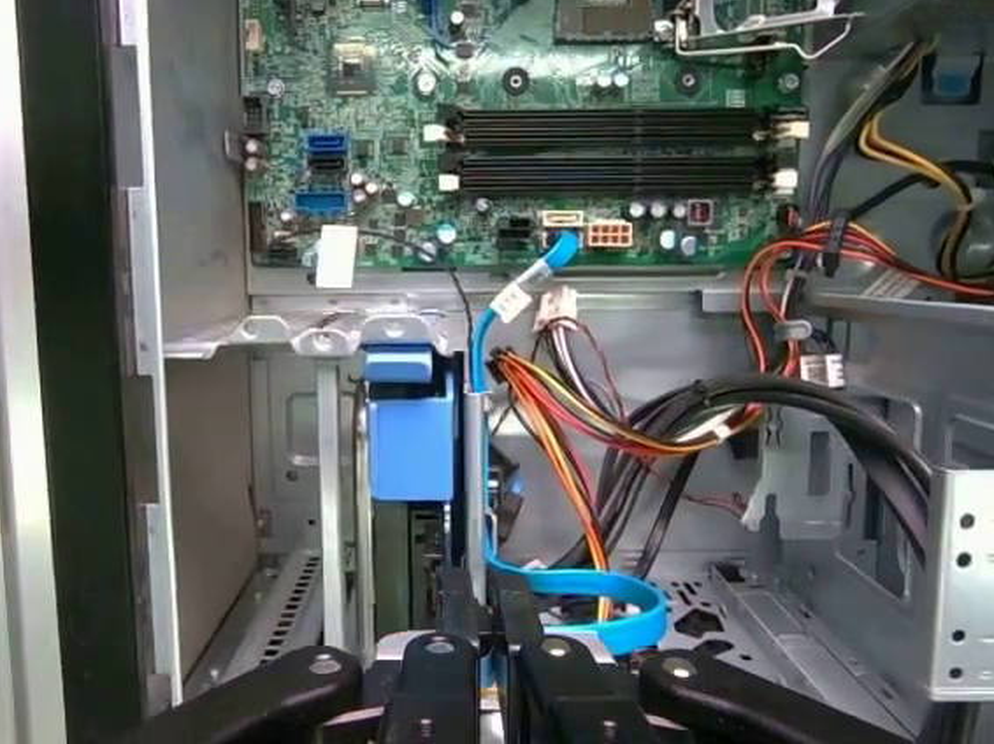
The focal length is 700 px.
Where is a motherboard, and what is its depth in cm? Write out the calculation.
Location: (468, 86)
Edge pixels: (243, 85), (801, 85)
Span in the image = 801 − 243 = 558 px
Real span ≈ 24.5 cm
Depth = focal length × real span / span in the image = 700 × 24.5 / 558 = 30.7 cm
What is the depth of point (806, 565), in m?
0.305
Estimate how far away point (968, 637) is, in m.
0.176
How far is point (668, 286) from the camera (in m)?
0.323
